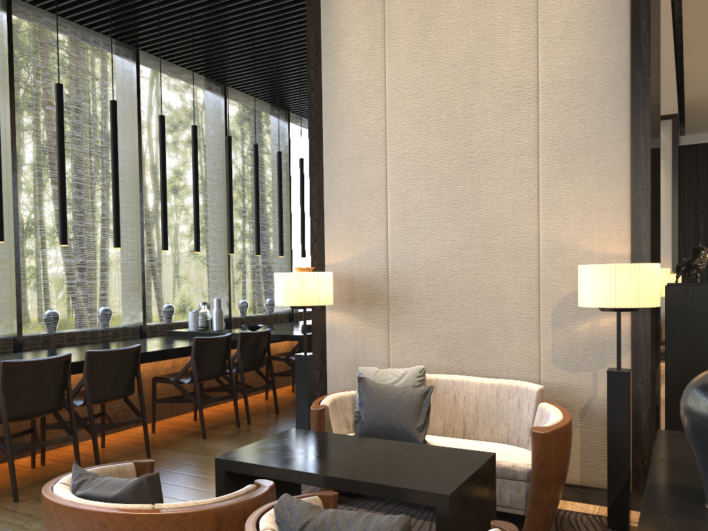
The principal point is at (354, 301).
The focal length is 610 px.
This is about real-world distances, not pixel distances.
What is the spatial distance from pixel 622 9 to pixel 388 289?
2.04 m

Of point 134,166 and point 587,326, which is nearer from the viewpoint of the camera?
point 587,326

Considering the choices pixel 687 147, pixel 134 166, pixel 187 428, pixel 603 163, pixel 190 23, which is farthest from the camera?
pixel 687 147

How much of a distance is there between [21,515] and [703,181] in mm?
14322

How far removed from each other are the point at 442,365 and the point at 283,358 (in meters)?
2.97

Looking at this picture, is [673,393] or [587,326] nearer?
[587,326]

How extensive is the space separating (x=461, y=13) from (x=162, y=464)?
11.6 feet

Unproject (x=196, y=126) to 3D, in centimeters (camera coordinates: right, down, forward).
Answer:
(-157, -174, 609)

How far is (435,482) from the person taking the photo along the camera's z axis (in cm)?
222

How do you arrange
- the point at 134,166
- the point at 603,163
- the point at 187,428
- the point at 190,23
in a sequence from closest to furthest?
the point at 603,163
the point at 187,428
the point at 190,23
the point at 134,166

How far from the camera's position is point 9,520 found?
3.28 meters

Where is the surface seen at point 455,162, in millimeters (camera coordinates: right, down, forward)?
(620, -845, 3722)

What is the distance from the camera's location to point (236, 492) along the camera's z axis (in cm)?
200

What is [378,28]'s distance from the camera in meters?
3.94

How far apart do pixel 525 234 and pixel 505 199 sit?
238 mm

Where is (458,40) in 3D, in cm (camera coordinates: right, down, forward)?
(63, -157, 369)

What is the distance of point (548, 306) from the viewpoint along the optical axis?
3.49m

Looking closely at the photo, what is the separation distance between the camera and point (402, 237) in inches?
154

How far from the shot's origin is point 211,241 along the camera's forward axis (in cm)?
811

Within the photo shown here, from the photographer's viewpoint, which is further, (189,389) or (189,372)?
(189,389)

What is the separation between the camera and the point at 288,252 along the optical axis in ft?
31.6

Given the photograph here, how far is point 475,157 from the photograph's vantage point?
144 inches

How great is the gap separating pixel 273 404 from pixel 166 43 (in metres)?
4.16
